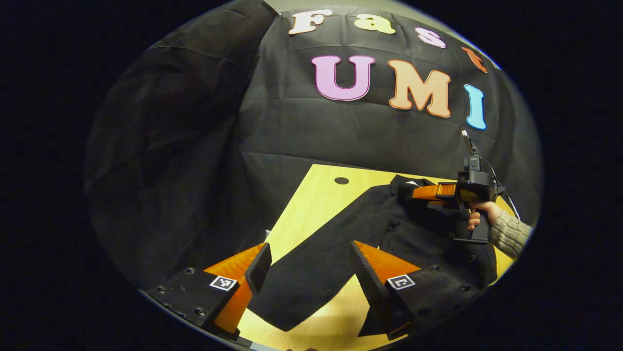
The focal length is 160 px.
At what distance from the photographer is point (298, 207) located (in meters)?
0.343

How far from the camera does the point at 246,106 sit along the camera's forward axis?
664 millimetres

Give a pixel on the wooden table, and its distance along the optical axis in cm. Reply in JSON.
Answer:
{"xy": [311, 204], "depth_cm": 35.8}

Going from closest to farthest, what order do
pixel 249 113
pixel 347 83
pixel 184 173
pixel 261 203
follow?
pixel 184 173 → pixel 347 83 → pixel 249 113 → pixel 261 203

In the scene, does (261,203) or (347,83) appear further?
(261,203)

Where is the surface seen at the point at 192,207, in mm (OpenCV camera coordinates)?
(-399, 112, 394)

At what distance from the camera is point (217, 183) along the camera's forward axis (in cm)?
54.9

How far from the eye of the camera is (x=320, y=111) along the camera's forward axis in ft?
2.136

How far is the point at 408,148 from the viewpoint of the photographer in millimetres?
594

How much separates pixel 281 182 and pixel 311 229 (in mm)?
596

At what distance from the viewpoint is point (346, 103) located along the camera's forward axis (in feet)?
1.982

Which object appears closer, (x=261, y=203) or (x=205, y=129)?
(x=205, y=129)

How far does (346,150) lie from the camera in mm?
685

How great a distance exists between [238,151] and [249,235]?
1.750 ft

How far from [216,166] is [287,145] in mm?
362

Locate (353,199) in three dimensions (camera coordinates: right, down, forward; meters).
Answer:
(0.108, 0.064, 0.383)

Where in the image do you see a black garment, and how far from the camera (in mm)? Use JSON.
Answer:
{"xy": [389, 229], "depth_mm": 270}

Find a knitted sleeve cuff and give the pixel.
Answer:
(508, 234)

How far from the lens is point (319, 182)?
0.468 m

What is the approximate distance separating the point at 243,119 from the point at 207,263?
30.27 inches
